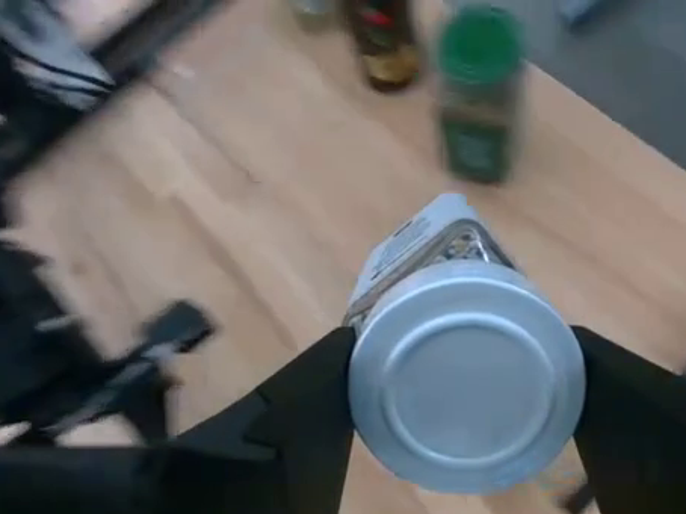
Gripper needs to face the green jar. What's the shift across and up/down?
(A) 19 millimetres right and 52 millimetres up (B) 19 millimetres right and 52 millimetres down
(A) 19 millimetres right and 52 millimetres up
Please tell me the depth of the green jar as seen from the camera.
(A) 236 millimetres (B) 148 millimetres
(A) 236 millimetres
